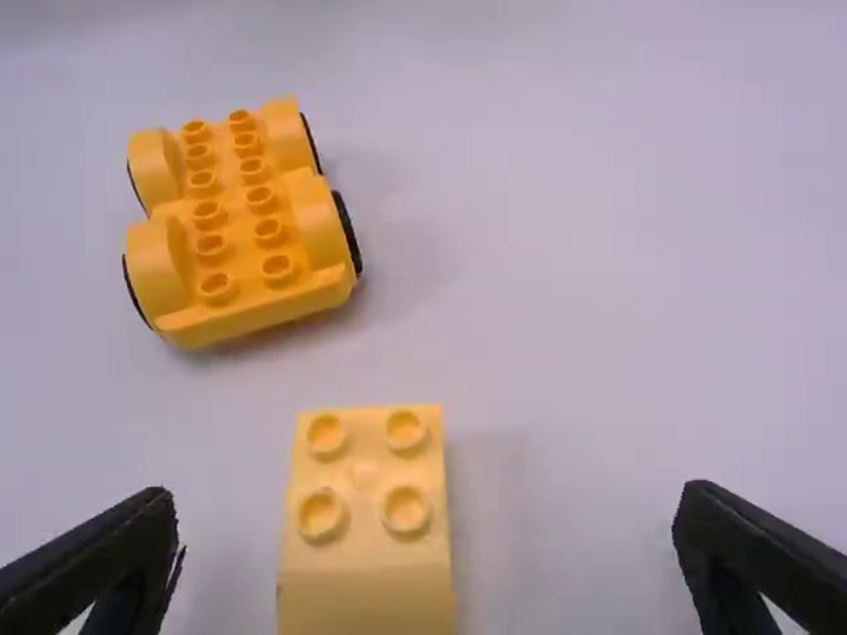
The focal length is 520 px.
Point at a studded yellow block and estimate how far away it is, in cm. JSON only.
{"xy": [365, 536], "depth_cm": 9.4}
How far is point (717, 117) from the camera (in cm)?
21.3
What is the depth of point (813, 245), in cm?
16.5
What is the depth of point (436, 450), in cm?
10.6
